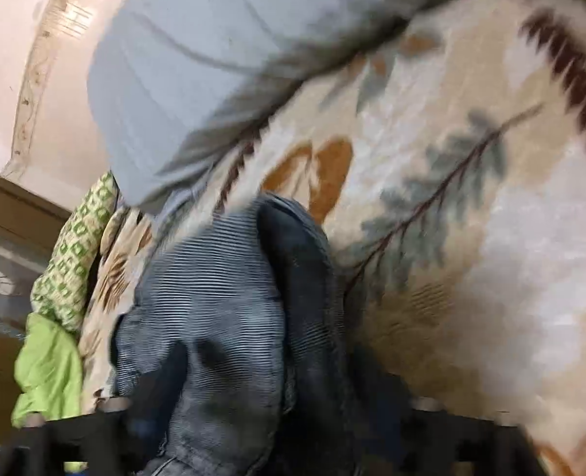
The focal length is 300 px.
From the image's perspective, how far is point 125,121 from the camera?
39.4 centimetres

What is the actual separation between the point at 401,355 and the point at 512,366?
59 mm

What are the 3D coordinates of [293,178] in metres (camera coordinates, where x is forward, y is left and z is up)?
(0.268, -0.001, 0.054)

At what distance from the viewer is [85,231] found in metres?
0.638

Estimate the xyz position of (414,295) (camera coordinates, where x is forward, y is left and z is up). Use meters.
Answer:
(0.147, -0.065, -0.029)

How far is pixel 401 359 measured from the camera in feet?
0.445

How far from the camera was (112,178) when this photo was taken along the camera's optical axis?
0.699 metres

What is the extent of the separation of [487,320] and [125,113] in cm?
50.4

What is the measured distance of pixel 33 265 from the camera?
32.64 inches

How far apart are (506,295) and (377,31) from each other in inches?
10.98

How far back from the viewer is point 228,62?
29.0 centimetres

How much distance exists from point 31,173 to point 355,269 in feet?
4.475

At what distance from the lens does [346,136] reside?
24.3cm

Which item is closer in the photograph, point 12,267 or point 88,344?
point 88,344

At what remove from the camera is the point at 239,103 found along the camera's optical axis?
0.320 metres

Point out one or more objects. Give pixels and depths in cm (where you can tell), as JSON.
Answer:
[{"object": "pants", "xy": [231, 361]}, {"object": "bright green cloth", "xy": [46, 371], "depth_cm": 45.6}]

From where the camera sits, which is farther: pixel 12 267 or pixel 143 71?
pixel 12 267

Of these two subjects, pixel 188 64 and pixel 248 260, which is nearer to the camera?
pixel 248 260
